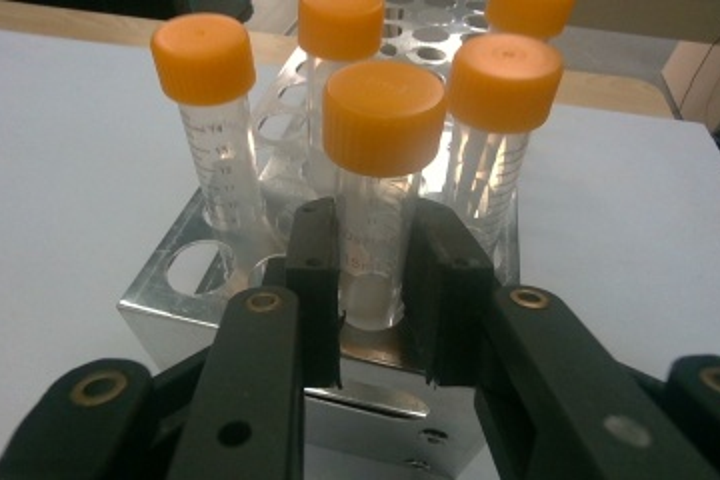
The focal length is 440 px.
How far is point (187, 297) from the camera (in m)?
0.113
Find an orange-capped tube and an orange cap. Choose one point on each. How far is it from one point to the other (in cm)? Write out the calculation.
Orange-capped tube: pixel (385, 95), depth ≈ 6.4 cm
Orange cap: pixel (201, 43), depth ≈ 8.9 cm
Offset in the image plane ≈ 4.0 cm
Depth offset = 8.9 − 6.4 = 2.5 cm
Total distance = √(offset in the image plane² + depth offset²) = √(4.0² + 2.5²) = 4.7 cm
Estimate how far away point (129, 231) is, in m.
0.228
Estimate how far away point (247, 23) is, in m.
1.924
